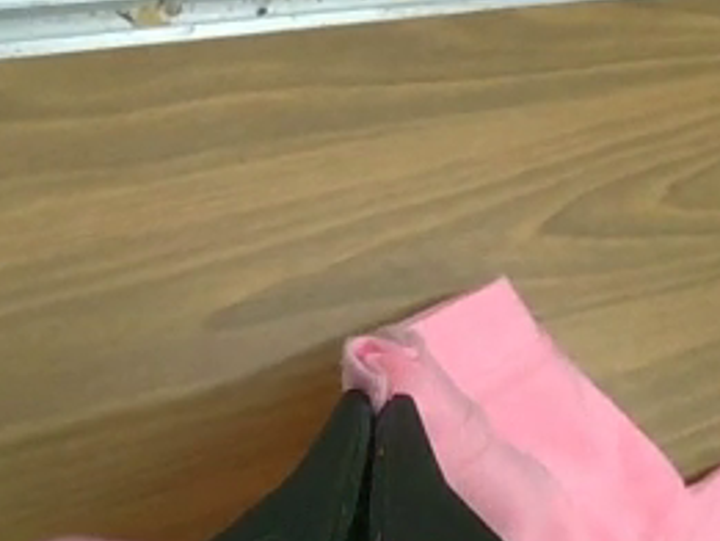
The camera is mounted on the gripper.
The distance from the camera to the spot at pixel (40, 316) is 24.4 centimetres.
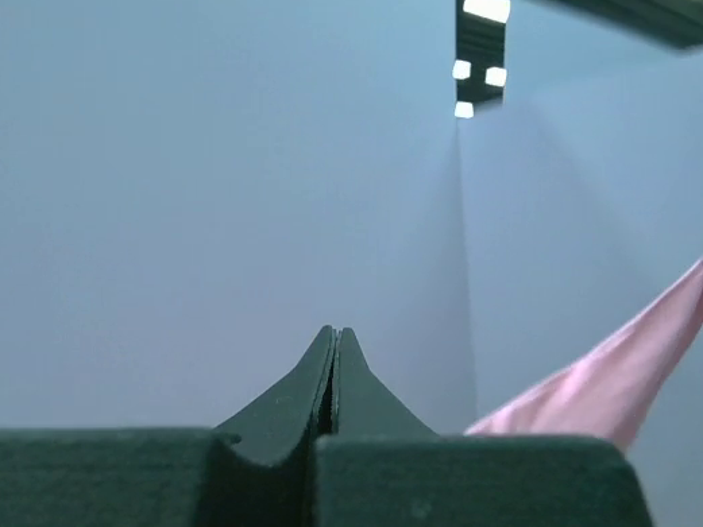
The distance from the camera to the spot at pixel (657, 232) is 86.3 centimetres.
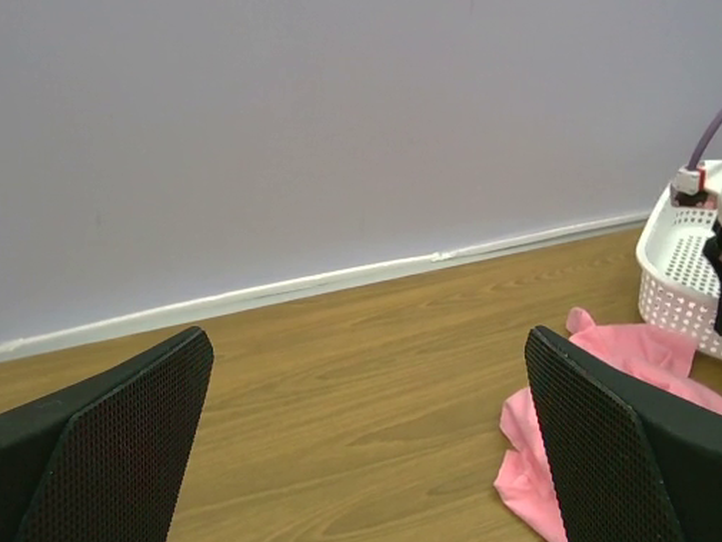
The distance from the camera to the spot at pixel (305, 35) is 57.8 centimetres.
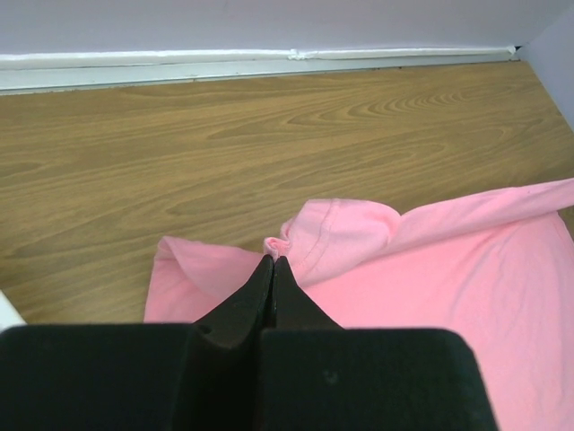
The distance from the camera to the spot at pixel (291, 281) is 11.1 centimetres.
